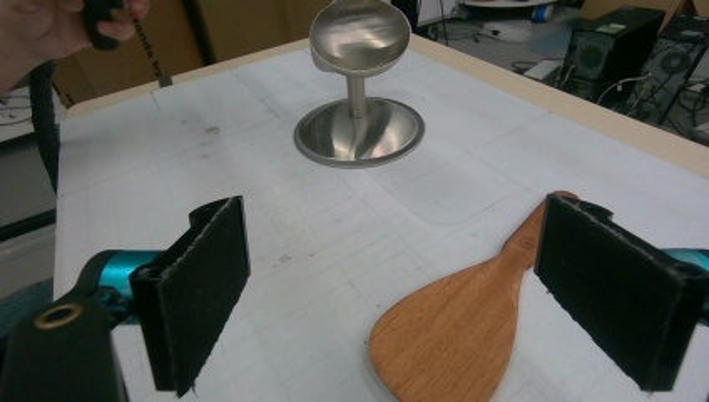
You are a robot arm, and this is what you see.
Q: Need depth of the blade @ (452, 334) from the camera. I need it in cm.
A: 22.0 centimetres.
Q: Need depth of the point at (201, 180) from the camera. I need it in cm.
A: 36.8 centimetres.
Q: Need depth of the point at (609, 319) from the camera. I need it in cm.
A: 7.2 centimetres.
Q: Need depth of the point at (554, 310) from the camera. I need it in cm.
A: 23.4 centimetres.
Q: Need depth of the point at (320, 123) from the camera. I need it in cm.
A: 41.7 centimetres.
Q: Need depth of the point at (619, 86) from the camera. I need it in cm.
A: 136.6 centimetres.
